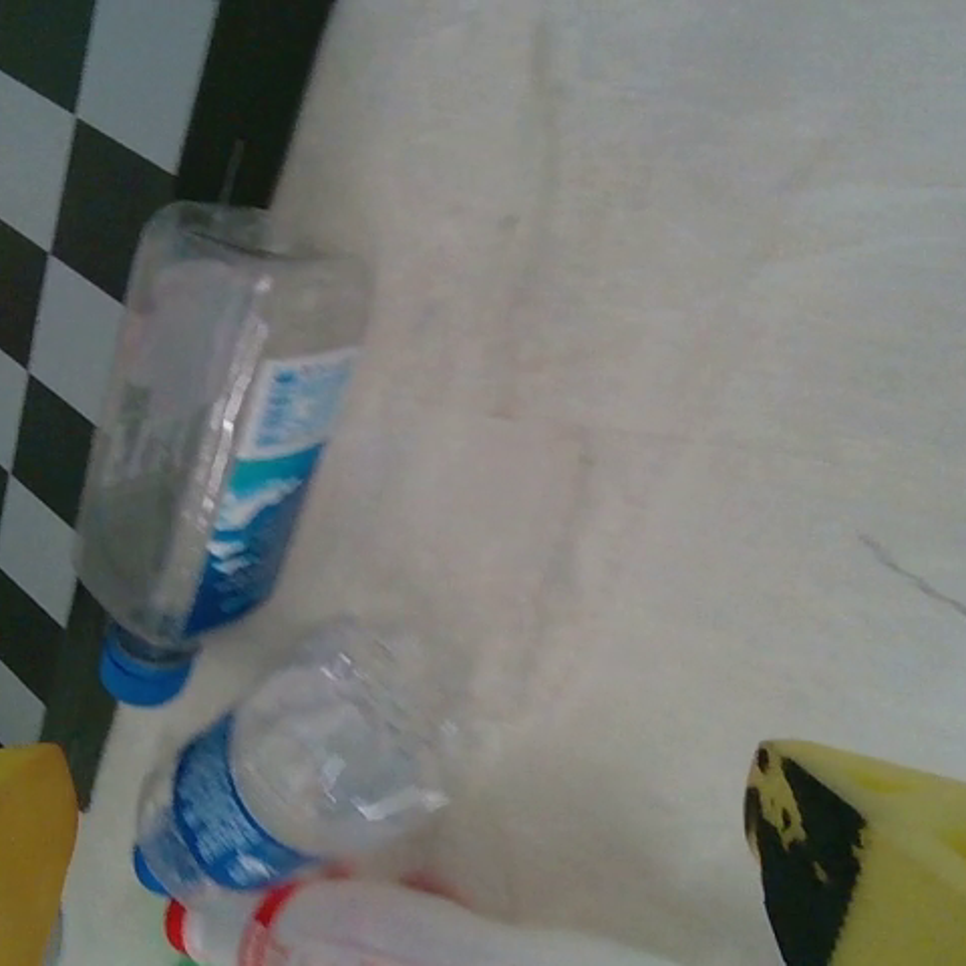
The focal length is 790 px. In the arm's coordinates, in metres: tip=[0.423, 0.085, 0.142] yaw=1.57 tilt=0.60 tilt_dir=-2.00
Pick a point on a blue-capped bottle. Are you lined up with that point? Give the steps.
Blue-capped bottle: at (246, 320)
Spot straight below the gripper: (672, 530)
Offset right in the picture ≈ -0.086 m
Offset up in the picture ≈ 0.053 m
Picture right, in the arm's axes = (cos(yaw), sin(yaw)) = (cos(1.57), sin(1.57)) = (0.001, 1.000)
Picture up, in the arm's axes = (-sin(yaw), cos(yaw)) = (-1.000, 0.001)
Move = offset right × picture right + offset up × picture up = -0.086 × (0.001, 1.000) + 0.053 × (-1.000, 0.001) = (-0.053, -0.086) m
Target = tip + move = (0.423, 0.085) + (-0.053, -0.086) = (0.370, -0.001) m
Length of the move = √((-0.053)² + (-0.086)²) = 0.101 m
Lined up (within 0.02 m)? 0.101 ≥ 0.02, so no
